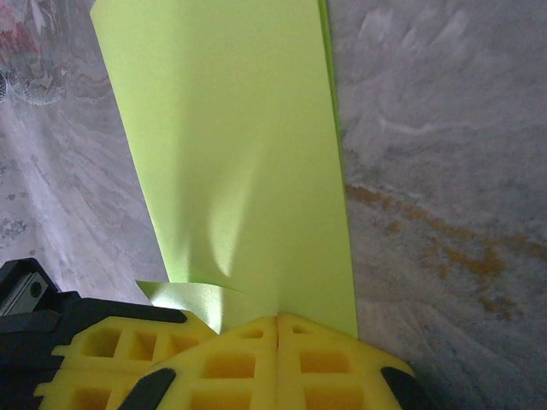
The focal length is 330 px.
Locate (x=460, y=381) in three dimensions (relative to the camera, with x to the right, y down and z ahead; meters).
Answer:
(0.033, 0.031, 0.059)

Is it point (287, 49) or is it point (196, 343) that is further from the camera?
point (196, 343)

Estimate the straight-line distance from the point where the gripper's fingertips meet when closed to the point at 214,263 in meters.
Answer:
0.03

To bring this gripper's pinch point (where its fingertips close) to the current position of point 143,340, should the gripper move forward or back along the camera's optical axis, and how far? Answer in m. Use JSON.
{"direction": "forward", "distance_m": 0.017}

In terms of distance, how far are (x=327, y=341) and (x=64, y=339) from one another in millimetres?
83

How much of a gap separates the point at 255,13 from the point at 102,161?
5.54 inches

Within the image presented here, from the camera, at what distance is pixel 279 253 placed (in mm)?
85

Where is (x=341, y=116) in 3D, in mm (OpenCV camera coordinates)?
(12, -16, 61)

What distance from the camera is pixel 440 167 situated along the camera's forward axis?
5.0 centimetres

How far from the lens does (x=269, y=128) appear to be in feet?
0.24

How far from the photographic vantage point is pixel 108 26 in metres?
0.12

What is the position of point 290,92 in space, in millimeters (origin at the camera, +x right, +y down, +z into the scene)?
(3, -23, 67)

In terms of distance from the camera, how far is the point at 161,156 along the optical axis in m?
0.12

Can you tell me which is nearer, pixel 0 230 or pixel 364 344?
pixel 364 344

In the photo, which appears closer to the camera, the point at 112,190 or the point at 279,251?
the point at 279,251

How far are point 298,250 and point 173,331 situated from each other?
61 millimetres

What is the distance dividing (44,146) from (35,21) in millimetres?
126

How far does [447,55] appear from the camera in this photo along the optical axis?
45 mm

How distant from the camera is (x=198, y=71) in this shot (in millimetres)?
88

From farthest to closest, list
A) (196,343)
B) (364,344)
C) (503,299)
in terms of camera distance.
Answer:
(196,343), (364,344), (503,299)

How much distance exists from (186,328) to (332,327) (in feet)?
0.20

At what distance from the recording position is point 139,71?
0.370ft

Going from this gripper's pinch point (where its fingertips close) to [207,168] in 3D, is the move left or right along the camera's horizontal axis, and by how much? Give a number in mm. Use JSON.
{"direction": "left", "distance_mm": 21}

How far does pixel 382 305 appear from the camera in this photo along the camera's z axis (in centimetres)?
6.7

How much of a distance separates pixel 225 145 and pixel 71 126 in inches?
6.39

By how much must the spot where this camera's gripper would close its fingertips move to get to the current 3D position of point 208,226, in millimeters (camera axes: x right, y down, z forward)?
(-23, -28, 16)

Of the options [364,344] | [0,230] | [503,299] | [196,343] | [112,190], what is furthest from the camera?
[0,230]
